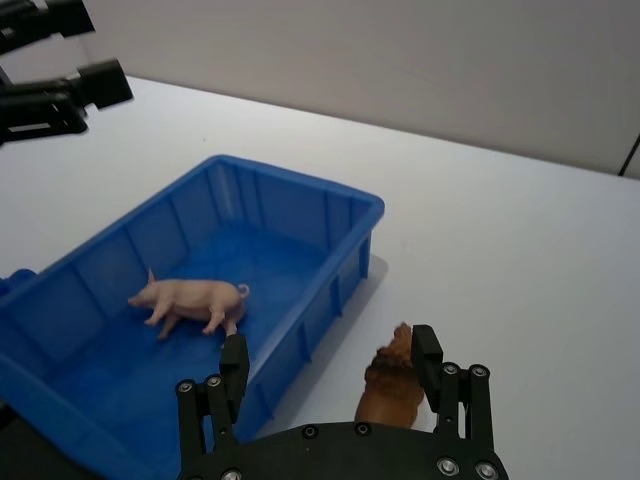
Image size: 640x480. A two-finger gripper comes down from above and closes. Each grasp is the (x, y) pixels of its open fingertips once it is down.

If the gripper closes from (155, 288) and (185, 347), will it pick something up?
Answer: No

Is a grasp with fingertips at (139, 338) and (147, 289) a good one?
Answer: No

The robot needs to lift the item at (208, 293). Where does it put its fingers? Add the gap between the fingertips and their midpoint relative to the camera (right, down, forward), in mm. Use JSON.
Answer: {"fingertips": [[147, 339], [246, 297]], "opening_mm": 81, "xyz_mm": [-95, 62, 311]}

